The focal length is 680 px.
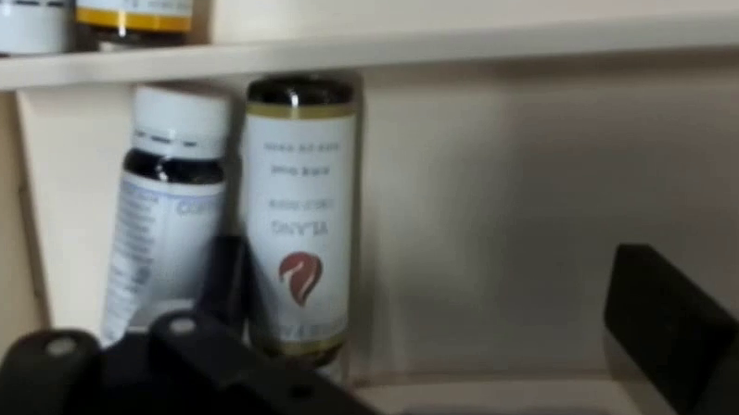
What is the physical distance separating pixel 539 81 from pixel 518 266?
0.046m

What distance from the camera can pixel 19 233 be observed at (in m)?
0.161

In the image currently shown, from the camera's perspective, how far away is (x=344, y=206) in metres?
0.148

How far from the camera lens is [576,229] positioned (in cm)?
17.4

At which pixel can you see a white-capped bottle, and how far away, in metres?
[167, 220], 0.146 metres

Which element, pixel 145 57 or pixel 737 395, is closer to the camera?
pixel 737 395

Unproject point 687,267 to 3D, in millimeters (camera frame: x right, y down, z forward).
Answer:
(78, 15, 177)

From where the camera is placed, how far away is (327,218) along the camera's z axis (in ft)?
0.479

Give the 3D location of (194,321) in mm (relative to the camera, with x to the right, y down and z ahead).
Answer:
(-30, 20, 115)

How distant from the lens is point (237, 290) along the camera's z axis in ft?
0.438

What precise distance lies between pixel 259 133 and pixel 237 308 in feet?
0.120

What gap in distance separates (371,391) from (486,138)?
0.073 meters

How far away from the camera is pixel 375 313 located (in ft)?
0.584

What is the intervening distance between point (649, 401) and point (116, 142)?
0.501 feet

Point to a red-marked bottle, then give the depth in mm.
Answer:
(300, 220), 144 mm

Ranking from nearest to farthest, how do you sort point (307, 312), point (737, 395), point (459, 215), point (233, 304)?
point (737, 395)
point (233, 304)
point (307, 312)
point (459, 215)

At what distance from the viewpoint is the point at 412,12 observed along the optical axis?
15.8 cm

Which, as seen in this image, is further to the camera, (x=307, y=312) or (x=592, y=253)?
(x=592, y=253)

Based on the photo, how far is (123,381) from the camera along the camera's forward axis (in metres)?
0.108
